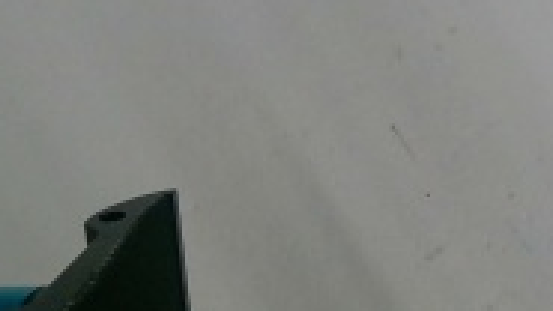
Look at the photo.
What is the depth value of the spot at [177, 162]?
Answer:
22.2 cm
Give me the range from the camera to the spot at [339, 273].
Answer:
21.5 cm
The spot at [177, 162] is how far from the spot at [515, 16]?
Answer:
13.3 cm
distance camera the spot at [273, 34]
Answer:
23.2 cm
